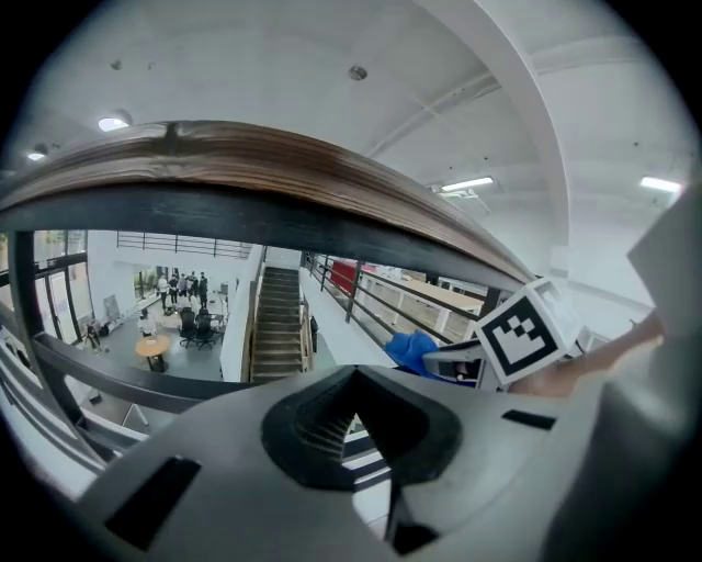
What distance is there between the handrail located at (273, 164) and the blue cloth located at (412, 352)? The distance is about 0.32 metres.
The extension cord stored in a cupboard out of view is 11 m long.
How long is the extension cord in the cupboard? The extension cord is 11 m long.
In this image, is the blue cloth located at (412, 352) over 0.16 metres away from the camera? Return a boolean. True
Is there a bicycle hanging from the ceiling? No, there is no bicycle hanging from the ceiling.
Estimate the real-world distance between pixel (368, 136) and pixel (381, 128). Roughly 0.43 metres.
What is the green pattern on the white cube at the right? The pattern on the white cube is black, not green, and it looks like a blocky square marker.
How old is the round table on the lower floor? I can't tell the table's age from a photo.
